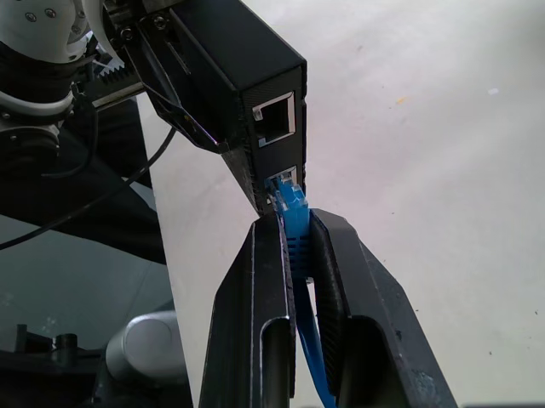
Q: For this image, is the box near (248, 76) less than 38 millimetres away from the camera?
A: No
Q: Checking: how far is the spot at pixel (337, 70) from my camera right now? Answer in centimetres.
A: I'd estimate 30.9 centimetres.
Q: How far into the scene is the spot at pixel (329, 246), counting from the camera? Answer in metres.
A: That's 0.076 metres.
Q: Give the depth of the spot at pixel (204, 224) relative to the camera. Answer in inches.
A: It's 11.5 inches away.
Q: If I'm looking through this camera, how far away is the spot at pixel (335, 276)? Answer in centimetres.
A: It's about 6.8 centimetres away.
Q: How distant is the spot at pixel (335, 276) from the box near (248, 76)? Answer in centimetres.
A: Around 5.1 centimetres.
